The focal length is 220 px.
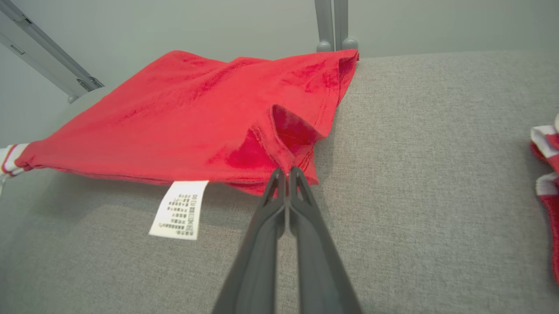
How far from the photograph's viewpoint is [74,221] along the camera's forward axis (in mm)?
267

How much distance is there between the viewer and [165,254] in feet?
0.690

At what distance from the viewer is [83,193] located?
28.9 cm

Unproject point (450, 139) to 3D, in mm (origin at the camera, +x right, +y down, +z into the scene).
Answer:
(163, -17, 202)

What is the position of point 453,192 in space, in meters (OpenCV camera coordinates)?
(0.144, 0.030, 0.175)

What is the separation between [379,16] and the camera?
49.7cm

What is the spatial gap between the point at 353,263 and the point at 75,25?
104.0 centimetres

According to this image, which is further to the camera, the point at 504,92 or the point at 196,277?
the point at 504,92

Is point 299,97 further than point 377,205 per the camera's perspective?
Yes

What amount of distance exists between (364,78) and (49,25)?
1070 millimetres

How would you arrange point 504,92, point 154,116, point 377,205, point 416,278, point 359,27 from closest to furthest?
1. point 416,278
2. point 377,205
3. point 504,92
4. point 154,116
5. point 359,27

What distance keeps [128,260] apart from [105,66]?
0.928 m

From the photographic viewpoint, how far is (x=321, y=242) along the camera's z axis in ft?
0.208

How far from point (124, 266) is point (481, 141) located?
370 millimetres

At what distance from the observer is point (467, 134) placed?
0.200 metres

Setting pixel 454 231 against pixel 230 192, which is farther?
pixel 230 192

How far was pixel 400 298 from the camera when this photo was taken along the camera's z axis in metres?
0.148

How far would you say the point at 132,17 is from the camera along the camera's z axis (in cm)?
62.1

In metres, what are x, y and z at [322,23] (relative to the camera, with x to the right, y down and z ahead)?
(0.108, -0.337, 0.539)

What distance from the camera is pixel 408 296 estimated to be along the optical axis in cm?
14.8

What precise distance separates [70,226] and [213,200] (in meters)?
0.209

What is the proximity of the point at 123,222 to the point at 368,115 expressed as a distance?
0.305 metres

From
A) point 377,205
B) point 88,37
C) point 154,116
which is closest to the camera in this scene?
point 377,205
